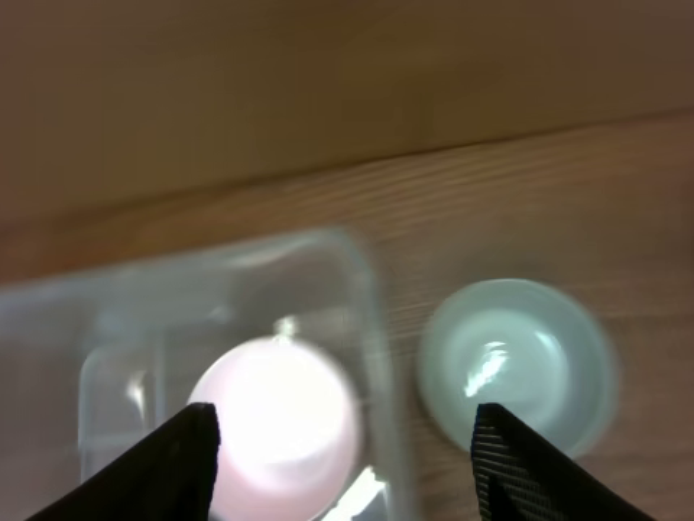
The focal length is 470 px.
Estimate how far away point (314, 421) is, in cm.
33.4
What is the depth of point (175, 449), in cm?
7.7
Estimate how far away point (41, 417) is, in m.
0.35
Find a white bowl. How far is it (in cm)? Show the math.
Location: (516, 349)
Edge pixels: (418, 359), (614, 372)
Apparent size = √((614 - 418)² + (372 - 359)²) = 196 px
Actual size ≈ 14.1 cm
Distance from the camera = focal length · actual size / apparent size = 470 · 14.1 / 196 = 33.8 cm
